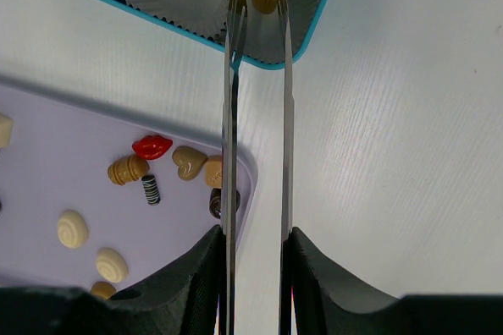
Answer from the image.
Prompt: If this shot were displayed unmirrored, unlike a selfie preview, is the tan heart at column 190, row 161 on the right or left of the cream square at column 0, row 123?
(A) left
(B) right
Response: B

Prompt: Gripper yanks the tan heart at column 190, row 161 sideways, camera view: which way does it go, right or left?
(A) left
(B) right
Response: B

